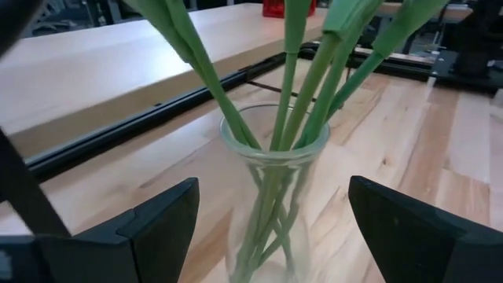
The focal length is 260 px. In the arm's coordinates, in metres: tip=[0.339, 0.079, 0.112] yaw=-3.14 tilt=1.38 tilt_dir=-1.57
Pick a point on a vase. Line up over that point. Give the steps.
Vase: at (270, 196)
Spot straight below the gripper: (276, 188)
Gap right in the image ≈ -0.002 m
Gap up in the image ≈ 0.002 m
Image right, in the arm's axes = (cos(yaw), sin(yaw)) = (cos(-3.14), sin(-3.14)) = (-1.000, -0.002)
Image up, in the arm's axes = (-sin(yaw), cos(yaw)) = (0.002, -1.000)
Move = gap right * image right + gap up * image up = -0.002 * (-1.000, -0.002) + 0.002 * (0.002, -1.000) = (0.002, -0.002) m
Target = tip + move = (0.339, 0.079) + (0.002, -0.002) = (0.341, 0.077) m
Length of the move = sqrt(0.002^2 + (-0.002)^2) = 0.003 m
Lined up to begin with (within 0.02 m)? 0.003 < 0.02, so yes
